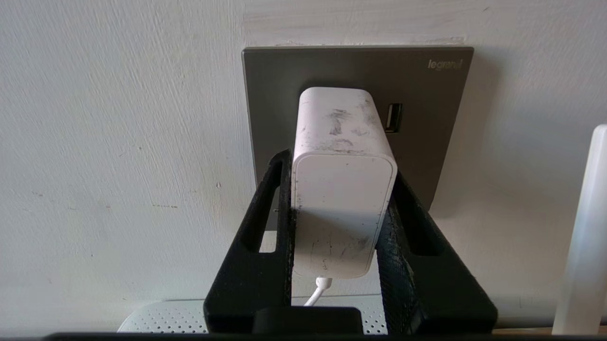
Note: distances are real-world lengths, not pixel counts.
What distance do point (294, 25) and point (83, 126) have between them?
11.0 cm

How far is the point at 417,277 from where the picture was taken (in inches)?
2.81

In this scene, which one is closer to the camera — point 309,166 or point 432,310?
point 432,310

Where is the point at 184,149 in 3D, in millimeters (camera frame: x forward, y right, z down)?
(154, -59, -13)

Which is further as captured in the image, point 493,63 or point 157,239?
point 157,239

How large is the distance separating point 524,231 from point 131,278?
0.829 ft

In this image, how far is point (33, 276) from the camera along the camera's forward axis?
19.0cm

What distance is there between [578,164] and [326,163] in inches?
6.47

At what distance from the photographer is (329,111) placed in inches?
4.37

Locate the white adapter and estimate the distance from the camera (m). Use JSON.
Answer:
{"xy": [344, 199], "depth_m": 0.097}

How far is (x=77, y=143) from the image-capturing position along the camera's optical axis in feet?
0.493

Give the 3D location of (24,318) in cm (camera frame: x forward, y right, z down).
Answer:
(21.0, -19.0, 9.8)

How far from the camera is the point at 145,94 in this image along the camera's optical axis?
0.141 m

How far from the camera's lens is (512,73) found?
141mm

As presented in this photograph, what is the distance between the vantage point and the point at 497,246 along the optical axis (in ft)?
0.661

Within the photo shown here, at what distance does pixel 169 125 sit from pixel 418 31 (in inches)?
4.76

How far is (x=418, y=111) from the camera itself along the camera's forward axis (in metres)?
0.135

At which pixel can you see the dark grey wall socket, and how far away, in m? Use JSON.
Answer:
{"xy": [441, 142], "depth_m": 0.144}

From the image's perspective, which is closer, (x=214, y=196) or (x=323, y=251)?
(x=323, y=251)
